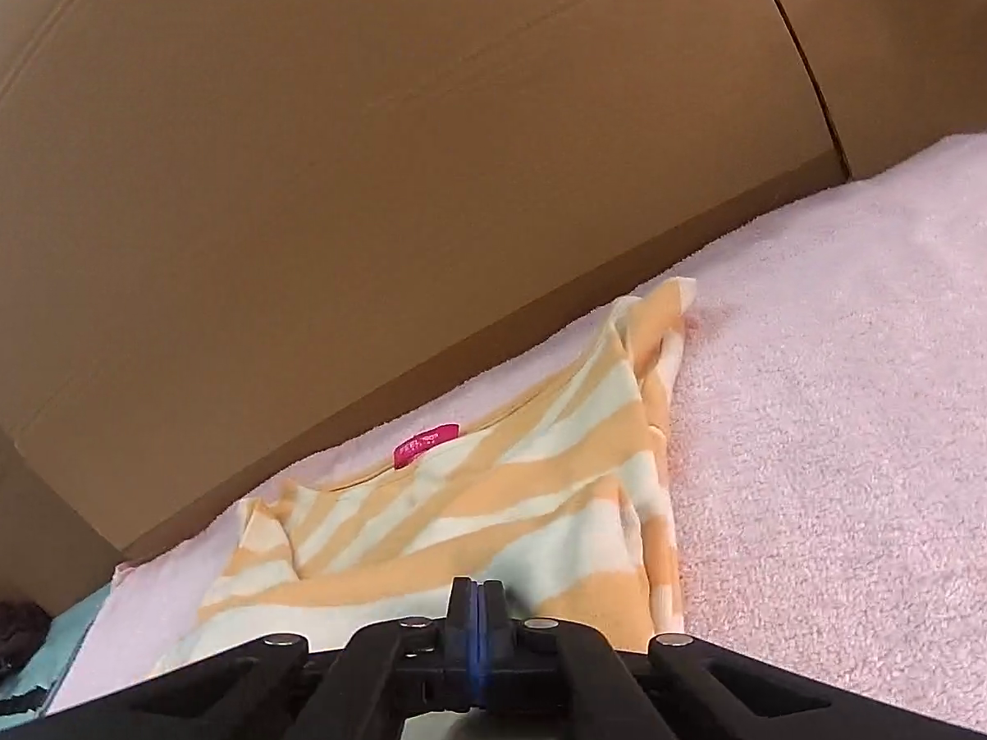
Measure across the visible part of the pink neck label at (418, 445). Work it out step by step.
Physical span: about 3.9 cm
Edges: (393, 460), (458, 424)
Span in pixels = sqrt((458 - 393)^2 + (460 - 424)^2) = 74 px
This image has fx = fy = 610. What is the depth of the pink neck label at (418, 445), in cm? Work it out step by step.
Distance from the camera = focal length * physical span / span in pixels = 610 * 3.9 / 74 = 32.1 cm
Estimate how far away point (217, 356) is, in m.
0.393
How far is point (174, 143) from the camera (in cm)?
30.6
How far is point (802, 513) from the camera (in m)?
0.148
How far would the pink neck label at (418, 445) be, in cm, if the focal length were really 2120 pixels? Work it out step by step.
Distance from the camera = focal length * physical span / span in pixels = 2120 * 3.9 / 74 = 111.7 cm
